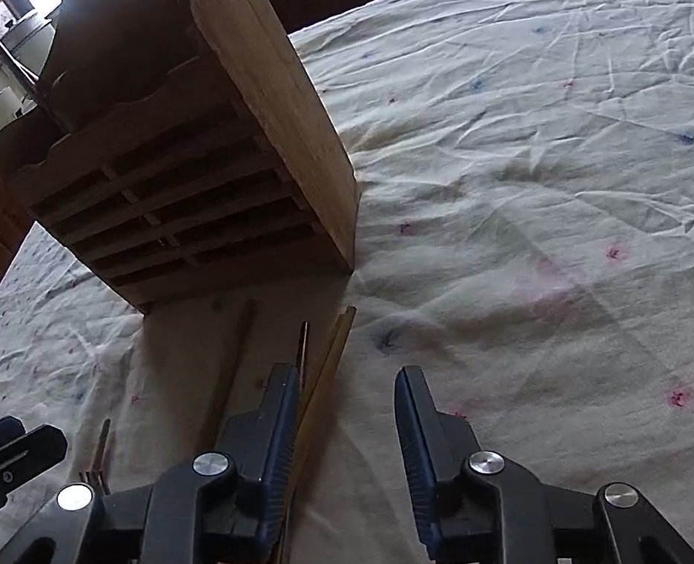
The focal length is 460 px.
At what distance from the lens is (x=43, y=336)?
0.978 ft

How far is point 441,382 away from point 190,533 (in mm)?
112

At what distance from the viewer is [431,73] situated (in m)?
0.287

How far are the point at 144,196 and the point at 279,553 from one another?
0.501 feet

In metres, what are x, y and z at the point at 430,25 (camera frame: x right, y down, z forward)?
(0.071, -0.216, 0.338)

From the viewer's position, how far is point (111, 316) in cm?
27.0

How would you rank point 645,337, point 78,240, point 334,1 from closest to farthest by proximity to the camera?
point 645,337, point 78,240, point 334,1

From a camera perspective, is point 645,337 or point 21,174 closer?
point 645,337

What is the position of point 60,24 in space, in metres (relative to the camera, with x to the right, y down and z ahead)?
(-0.147, -0.130, 0.172)

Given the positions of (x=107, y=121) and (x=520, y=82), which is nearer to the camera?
(x=107, y=121)

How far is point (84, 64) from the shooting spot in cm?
18.6

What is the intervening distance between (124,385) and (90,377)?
0.038 metres

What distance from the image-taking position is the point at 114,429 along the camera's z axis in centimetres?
20.7

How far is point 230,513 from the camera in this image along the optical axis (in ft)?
0.241

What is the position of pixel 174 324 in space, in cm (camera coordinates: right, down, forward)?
(-9.4, 2.4, 23.7)

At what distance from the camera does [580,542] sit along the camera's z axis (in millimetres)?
65

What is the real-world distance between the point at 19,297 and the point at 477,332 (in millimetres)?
427

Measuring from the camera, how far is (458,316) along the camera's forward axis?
17.0 cm

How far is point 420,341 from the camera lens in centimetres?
17.1

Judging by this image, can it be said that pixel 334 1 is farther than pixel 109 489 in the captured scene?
Yes

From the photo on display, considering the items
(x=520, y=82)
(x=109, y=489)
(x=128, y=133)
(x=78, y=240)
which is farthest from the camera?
(x=520, y=82)

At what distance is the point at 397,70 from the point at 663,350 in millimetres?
267

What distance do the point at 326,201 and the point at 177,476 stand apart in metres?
0.140
